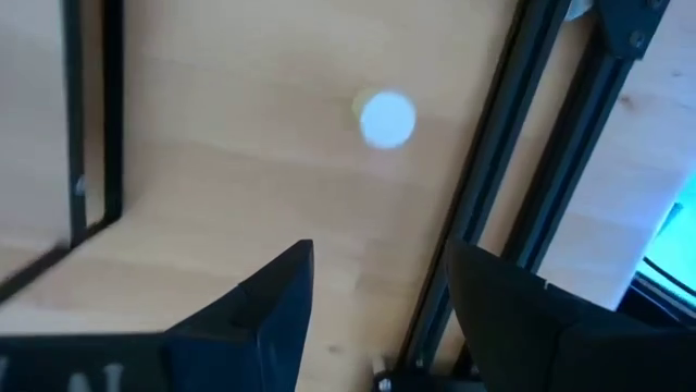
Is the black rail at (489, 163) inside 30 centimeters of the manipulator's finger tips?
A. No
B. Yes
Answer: B
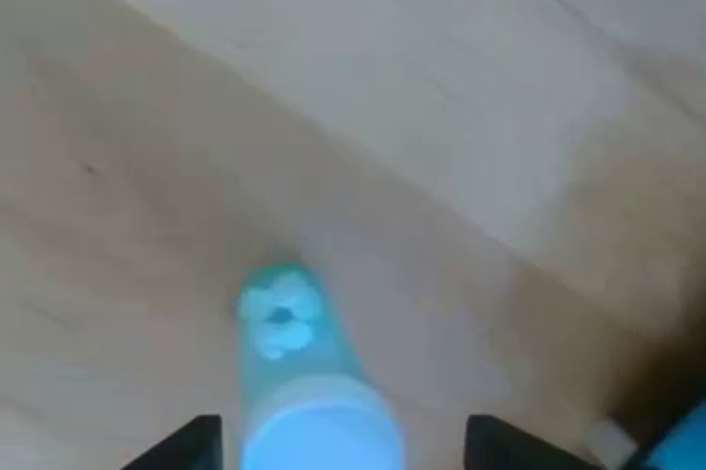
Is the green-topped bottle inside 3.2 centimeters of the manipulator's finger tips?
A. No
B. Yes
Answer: B
